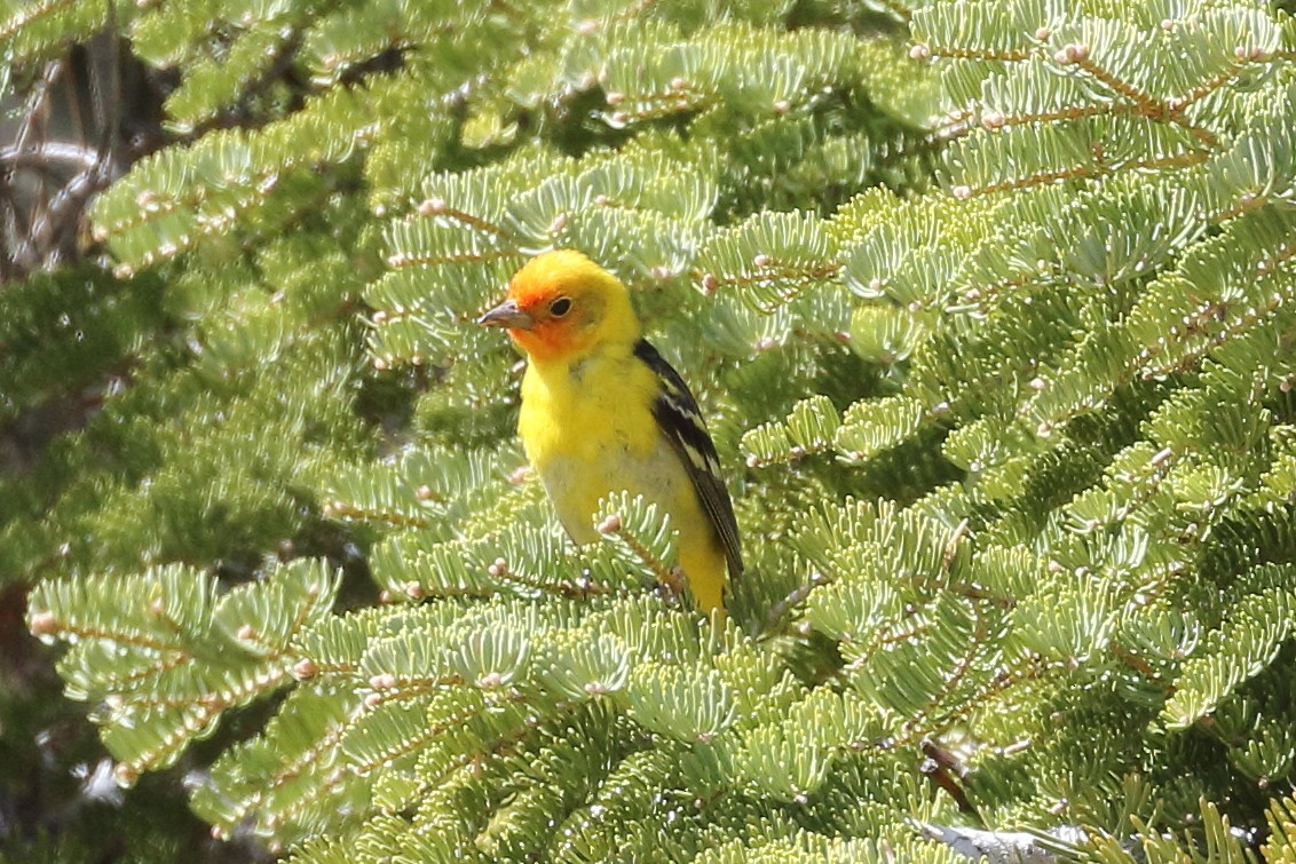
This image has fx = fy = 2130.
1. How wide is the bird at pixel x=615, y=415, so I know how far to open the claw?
5.8cm
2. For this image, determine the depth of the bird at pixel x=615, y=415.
72.6cm
